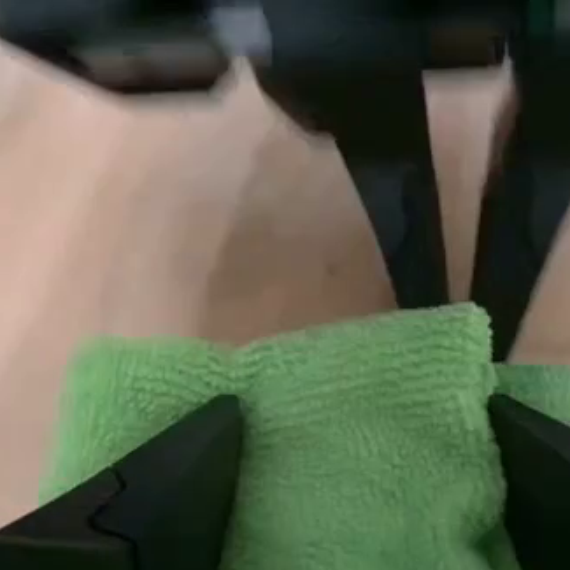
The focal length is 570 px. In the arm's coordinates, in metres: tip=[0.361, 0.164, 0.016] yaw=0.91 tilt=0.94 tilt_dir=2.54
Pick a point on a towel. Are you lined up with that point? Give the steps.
Towel: at (355, 441)
Going straight down, the gripper lands at: (373, 415)
Gap right in the image ~ -0.003 m
Gap up in the image ~ -0.007 m
Image right, in the arm's axes = (cos(yaw), sin(yaw)) = (cos(0.91), sin(0.91)) = (0.614, 0.790)
Image up, in the arm's axes = (-sin(yaw), cos(yaw)) = (-0.790, 0.614)
Move = gap right * image right + gap up * image up = -0.003 * (0.614, 0.790) + (-0.007) * (-0.790, 0.614) = (0.004, -0.007) m
Goal = tip + move = (0.361, 0.164) + (0.004, -0.007) = (0.365, 0.157) m
Length of the move = sqrt(0.004**2 + (-0.007)**2) = 0.008 m
Lined up (within 0.02 m)? 0.008 < 0.02, so yes
